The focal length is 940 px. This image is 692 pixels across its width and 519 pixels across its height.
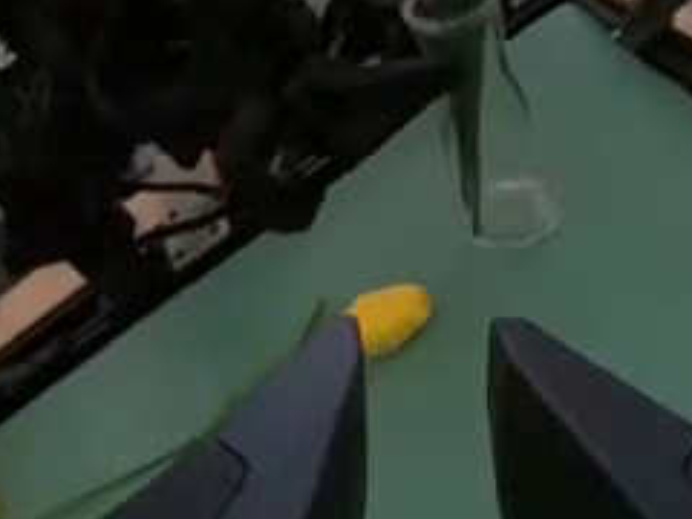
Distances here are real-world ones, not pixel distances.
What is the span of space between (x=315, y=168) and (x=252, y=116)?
50mm

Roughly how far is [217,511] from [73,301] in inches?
27.19

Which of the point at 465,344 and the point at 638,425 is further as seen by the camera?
the point at 465,344

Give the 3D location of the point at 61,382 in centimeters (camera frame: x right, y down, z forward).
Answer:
(-20.3, 8.7, 67.6)

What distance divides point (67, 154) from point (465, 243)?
0.236 meters

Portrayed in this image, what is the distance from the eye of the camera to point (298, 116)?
446mm

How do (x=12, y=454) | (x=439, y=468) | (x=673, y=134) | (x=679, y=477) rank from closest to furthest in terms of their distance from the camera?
(x=679, y=477)
(x=439, y=468)
(x=673, y=134)
(x=12, y=454)

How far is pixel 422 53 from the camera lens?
0.436 m

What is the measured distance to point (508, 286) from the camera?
49.4cm

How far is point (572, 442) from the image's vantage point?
0.079 m

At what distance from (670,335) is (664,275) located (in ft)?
0.115

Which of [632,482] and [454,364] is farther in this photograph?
[454,364]

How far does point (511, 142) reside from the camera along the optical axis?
56.4cm

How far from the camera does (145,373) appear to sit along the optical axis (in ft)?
2.038

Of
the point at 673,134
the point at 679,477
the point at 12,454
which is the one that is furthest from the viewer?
the point at 12,454

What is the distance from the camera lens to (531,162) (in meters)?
0.543

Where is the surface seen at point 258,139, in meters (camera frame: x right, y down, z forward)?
(-0.040, -0.055, 0.427)

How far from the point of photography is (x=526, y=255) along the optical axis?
50.1cm

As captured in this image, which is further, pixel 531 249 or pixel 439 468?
pixel 531 249

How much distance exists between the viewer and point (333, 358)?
9.3 centimetres

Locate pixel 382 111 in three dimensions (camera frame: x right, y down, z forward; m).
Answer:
(0.017, -0.071, 0.445)

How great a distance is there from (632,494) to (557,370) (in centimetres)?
2.1

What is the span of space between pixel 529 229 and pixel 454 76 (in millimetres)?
117
